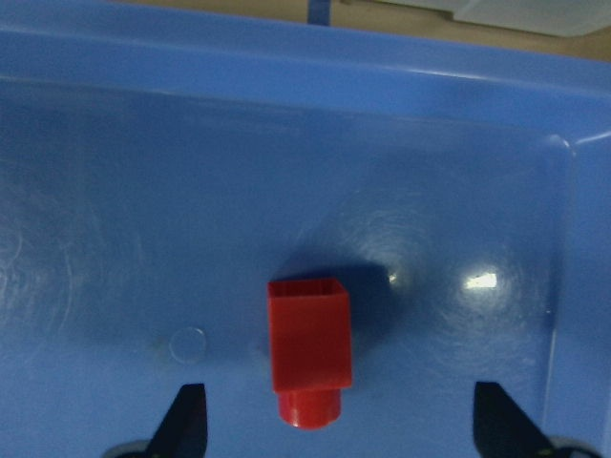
camera-to-point (x=8, y=311) distance: 0.185 m
real distance point (x=242, y=336) to point (x=8, y=311): 0.099 m
point (x=134, y=199) distance from viewpoint: 0.187 m
range to point (x=69, y=388): 0.191 m
depth to point (x=20, y=93): 0.178 m
point (x=242, y=336) distance from lens: 0.199 m
point (x=196, y=42) z-depth: 0.156 m
depth to point (x=374, y=28): 0.194 m
